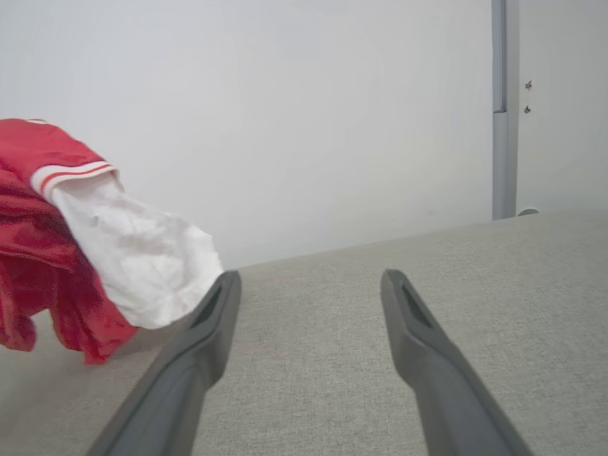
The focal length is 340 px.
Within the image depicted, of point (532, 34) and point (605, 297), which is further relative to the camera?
point (532, 34)

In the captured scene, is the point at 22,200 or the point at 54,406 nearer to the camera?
the point at 22,200

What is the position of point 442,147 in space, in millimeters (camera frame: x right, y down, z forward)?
(216, -126, 534)

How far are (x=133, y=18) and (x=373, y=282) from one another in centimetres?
47.3

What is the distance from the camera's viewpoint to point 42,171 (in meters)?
0.221

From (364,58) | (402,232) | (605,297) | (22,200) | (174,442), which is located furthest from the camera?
(402,232)

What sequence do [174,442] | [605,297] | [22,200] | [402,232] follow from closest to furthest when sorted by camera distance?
[174,442] → [22,200] → [605,297] → [402,232]

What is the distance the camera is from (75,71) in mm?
482

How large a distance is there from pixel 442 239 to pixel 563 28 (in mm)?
398

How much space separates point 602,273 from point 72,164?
1.418 feet

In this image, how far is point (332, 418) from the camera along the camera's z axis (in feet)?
0.745

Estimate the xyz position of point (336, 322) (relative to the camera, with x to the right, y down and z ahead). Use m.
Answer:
(0.028, 0.084, 0.307)

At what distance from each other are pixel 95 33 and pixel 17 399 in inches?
18.14

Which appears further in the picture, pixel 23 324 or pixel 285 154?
pixel 285 154

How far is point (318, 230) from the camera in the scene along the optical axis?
586mm

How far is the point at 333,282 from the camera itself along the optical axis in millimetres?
365

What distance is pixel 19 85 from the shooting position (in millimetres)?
488

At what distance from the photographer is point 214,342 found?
0.273ft

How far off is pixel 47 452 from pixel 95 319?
0.102 meters

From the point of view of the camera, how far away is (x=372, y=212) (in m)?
0.574

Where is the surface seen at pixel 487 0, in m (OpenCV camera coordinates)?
(0.254, -0.315, 0.459)

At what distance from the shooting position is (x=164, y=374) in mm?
72
